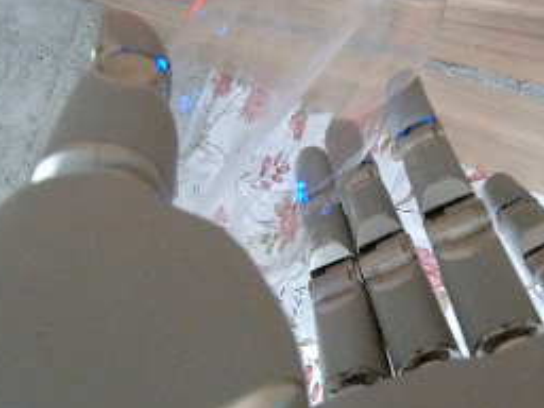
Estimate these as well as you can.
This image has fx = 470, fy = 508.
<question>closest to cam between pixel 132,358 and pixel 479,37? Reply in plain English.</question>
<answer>Pixel 132,358 is nearer.</answer>
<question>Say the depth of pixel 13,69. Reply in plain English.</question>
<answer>Roughly 28.9 inches from the viewpoint.</answer>
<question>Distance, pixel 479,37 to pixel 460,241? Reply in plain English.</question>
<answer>Approximately 6.1 inches.</answer>
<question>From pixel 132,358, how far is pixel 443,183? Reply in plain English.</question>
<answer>About 3.8 inches, straight-line.</answer>
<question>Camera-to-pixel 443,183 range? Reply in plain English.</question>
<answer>I'd estimate 4.7 inches.</answer>
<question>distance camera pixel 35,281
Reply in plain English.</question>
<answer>Estimated at 1.9 inches.</answer>
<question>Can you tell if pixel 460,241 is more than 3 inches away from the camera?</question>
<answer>Yes</answer>
